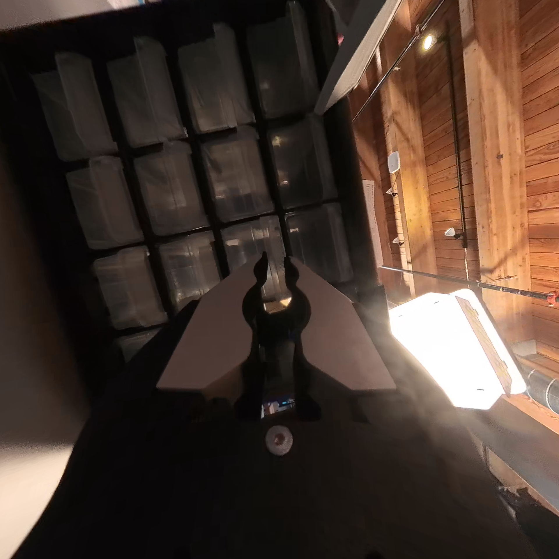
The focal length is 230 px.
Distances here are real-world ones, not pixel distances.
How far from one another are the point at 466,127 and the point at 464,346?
10.719 ft

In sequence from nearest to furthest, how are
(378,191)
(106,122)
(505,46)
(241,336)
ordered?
1. (241,336)
2. (106,122)
3. (505,46)
4. (378,191)

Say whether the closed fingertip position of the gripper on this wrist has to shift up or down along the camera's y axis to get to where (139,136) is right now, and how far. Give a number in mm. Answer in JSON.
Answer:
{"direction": "up", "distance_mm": 80}

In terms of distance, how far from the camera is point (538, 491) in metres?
1.645

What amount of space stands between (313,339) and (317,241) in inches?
3.97

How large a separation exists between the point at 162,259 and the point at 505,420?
126.00 inches

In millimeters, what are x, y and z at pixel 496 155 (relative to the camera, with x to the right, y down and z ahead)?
(1915, -1092, 2072)

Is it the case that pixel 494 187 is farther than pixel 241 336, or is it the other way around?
pixel 494 187

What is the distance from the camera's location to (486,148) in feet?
6.747

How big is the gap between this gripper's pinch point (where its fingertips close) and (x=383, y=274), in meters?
4.881

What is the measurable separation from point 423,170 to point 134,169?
4.043 m

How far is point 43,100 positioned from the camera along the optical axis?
5.86 inches

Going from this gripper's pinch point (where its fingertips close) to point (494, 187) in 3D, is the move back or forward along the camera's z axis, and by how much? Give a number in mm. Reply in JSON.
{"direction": "forward", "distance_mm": 1961}

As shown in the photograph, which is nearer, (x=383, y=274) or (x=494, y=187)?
(x=494, y=187)

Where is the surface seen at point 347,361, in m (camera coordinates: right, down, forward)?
(0.021, 0.025, 0.073)

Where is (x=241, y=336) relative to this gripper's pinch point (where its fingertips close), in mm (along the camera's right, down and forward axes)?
(-11, 34, -73)

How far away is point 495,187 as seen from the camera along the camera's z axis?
83.16 inches

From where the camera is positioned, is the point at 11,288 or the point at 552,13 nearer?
the point at 11,288

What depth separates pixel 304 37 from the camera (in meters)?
0.143

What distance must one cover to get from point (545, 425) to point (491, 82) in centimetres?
283.0

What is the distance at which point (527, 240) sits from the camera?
221.6 cm

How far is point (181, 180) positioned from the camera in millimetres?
156

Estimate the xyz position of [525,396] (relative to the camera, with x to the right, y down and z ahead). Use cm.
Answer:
(209.9, 100.2, 200.0)

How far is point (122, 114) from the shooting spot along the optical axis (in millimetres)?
154

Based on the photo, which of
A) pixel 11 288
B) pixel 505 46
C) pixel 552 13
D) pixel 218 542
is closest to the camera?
pixel 218 542

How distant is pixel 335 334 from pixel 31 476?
169 mm

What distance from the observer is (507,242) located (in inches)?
86.85
